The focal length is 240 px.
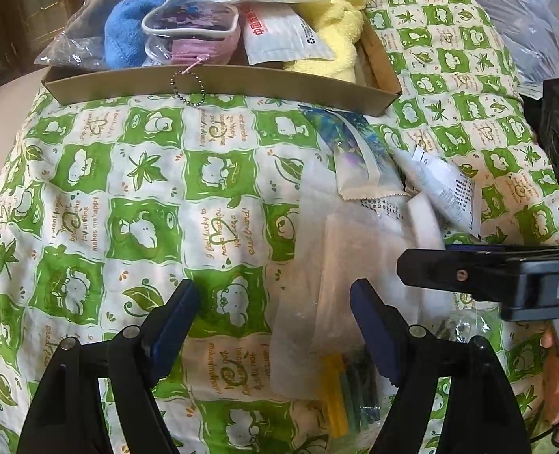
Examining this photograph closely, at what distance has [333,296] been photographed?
0.127 m

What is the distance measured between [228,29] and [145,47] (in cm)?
6.1

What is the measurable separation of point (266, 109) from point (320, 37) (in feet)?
0.301

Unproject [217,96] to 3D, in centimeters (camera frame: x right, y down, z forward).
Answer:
(-4.7, -9.9, 16.1)

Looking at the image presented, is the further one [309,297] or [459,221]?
[459,221]

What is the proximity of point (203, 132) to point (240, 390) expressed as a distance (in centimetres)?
15.6

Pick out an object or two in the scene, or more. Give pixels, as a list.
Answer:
- clear bag (326, 275)

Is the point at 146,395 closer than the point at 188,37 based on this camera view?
Yes

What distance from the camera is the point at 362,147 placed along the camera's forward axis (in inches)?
6.07

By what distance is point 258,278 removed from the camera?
0.129 metres

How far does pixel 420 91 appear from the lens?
8.26 inches

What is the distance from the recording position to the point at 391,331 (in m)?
0.074

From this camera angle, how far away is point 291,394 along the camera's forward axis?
101 millimetres

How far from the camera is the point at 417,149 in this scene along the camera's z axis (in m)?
0.194

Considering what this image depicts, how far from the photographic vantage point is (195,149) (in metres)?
0.144

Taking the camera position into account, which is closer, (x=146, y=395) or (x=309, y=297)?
(x=146, y=395)

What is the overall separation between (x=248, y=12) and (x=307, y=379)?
0.281 m

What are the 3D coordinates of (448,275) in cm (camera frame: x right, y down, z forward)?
(7.4, 2.2, 8.6)
